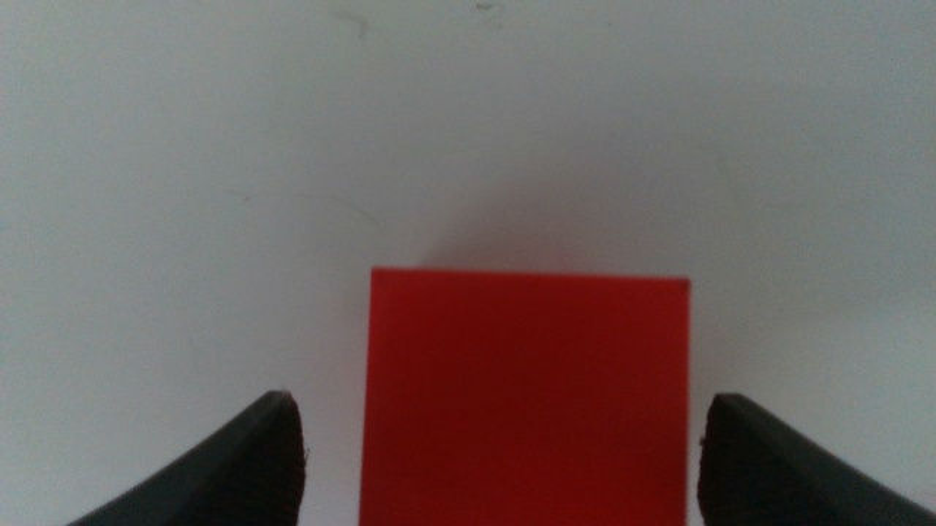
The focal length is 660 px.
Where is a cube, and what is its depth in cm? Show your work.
Location: (528, 395)
Edge pixels: (366, 396), (687, 406)
Size in the image = √((687 - 366)² + (406 - 396)²) = 321 px
True size ≈ 5.2 cm
Distance from the camera = focal length × true size / size in the image = 660 × 5.2 / 321 = 10.7 cm
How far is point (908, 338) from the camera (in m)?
0.15
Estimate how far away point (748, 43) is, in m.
0.16
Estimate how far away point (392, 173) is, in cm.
15.8
